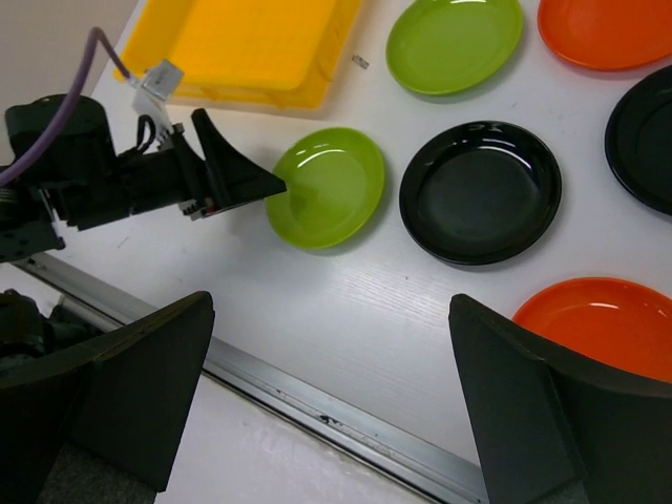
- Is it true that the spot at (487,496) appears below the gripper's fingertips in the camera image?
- Yes.
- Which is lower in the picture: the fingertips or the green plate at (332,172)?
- The fingertips.
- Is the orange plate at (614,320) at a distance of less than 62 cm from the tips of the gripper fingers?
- Yes.
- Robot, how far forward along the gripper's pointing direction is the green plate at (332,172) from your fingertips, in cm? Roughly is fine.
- 30 cm.
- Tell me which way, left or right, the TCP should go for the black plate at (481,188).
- Right.
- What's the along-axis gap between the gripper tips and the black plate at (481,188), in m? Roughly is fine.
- 0.23 m.
